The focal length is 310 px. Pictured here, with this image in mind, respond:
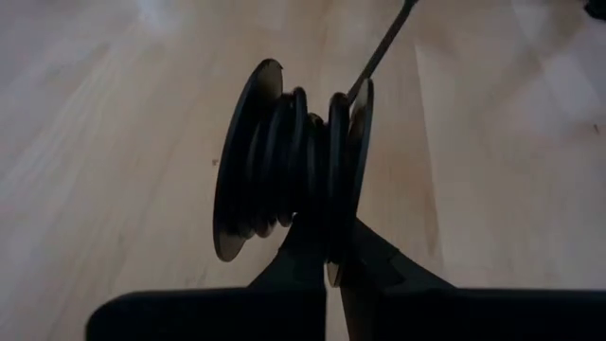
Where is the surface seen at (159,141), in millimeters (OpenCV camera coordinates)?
(-96, -21, 201)

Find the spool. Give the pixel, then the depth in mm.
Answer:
(285, 171), 92 mm

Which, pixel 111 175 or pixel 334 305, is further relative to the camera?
pixel 111 175

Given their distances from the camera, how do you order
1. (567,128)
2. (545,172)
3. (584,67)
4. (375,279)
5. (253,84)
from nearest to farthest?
1. (375,279)
2. (253,84)
3. (545,172)
4. (567,128)
5. (584,67)

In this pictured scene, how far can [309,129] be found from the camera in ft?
0.322

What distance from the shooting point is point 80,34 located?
25.2 cm

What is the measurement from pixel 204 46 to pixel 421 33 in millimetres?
210

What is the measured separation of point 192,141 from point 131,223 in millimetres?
64

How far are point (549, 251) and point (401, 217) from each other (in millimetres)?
93

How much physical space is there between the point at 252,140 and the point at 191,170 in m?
0.111

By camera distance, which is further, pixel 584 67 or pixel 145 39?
pixel 584 67

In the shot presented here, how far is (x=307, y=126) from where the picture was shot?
0.098 meters

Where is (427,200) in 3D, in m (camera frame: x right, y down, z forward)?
(0.079, 0.018, 0.198)

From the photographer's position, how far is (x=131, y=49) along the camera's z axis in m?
0.248

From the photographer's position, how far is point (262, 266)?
163 mm

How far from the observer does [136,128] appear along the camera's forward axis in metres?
0.205

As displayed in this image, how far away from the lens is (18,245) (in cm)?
15.6

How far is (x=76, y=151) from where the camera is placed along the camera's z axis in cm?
19.0
